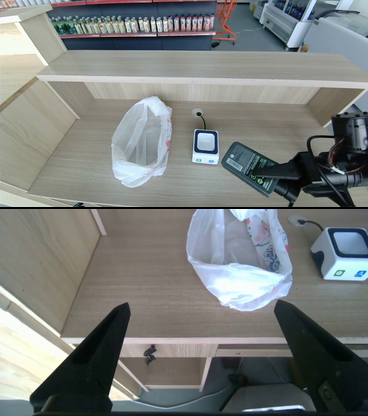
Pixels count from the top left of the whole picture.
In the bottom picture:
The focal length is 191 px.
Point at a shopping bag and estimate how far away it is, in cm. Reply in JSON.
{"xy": [241, 266], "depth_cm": 33.8}
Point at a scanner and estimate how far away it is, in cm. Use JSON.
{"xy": [340, 251], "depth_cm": 41.0}
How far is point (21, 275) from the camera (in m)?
0.275
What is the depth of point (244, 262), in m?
0.466
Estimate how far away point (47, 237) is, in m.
0.328
